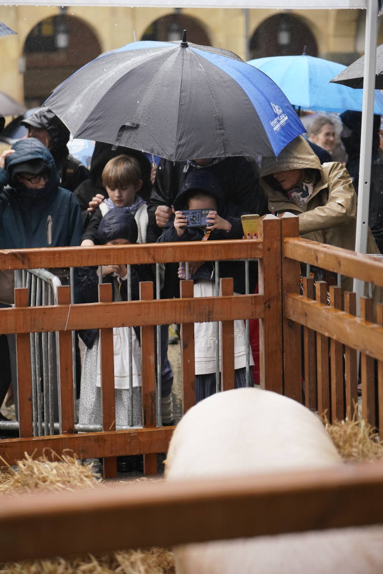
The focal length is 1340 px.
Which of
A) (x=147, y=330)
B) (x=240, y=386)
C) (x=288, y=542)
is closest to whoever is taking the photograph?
(x=288, y=542)

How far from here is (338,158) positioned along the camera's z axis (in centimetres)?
1518

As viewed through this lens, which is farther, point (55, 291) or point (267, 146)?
point (267, 146)

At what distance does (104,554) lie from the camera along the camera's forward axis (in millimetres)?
4023

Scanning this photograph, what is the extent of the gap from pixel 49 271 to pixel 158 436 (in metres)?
1.85

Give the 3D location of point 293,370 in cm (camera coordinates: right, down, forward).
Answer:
(47, 38, 617)

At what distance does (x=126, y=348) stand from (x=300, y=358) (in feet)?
4.93

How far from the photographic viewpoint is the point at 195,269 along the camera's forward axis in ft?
24.2

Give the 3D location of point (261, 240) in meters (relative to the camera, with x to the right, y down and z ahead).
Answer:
(0.32, -0.21, 6.04)

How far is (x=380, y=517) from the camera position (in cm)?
187

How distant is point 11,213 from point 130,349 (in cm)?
234

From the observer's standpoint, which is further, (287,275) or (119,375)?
(119,375)

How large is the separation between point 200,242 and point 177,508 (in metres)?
4.19

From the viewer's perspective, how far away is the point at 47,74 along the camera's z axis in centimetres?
2981

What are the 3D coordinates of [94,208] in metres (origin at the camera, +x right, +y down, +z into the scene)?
(-0.63, -0.51, 8.72)

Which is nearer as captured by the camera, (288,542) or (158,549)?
(288,542)

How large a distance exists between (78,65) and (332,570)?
22939 mm

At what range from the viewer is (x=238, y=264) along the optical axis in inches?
291

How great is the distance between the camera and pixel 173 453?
12.8 ft

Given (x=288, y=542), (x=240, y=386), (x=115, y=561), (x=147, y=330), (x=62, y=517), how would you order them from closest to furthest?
(x=62, y=517), (x=288, y=542), (x=115, y=561), (x=147, y=330), (x=240, y=386)

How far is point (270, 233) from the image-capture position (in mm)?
6039

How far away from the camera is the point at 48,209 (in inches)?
331

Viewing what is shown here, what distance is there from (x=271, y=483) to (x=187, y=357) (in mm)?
4190
